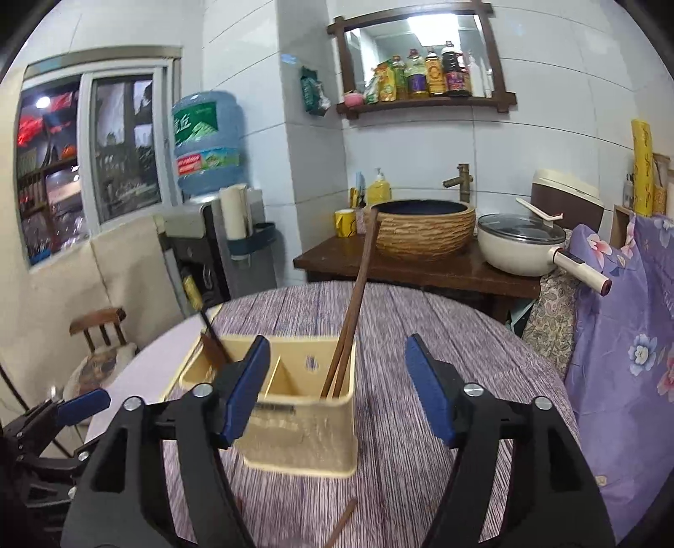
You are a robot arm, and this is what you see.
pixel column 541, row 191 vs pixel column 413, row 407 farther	pixel column 541, row 191
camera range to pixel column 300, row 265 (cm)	89.3
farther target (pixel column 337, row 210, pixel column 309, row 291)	pixel column 337, row 210
